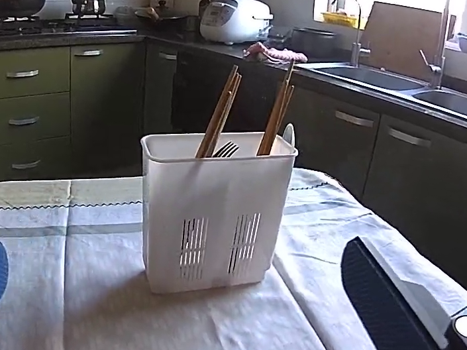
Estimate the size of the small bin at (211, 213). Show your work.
True size: about 15.6 cm
Edges: (219, 137), (220, 286)
Size in pixels = sqrt((220 - 219)^2 + (286 - 137)^2) = 149 px
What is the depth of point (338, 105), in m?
1.110
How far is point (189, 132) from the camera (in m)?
1.764
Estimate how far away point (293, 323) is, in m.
0.358
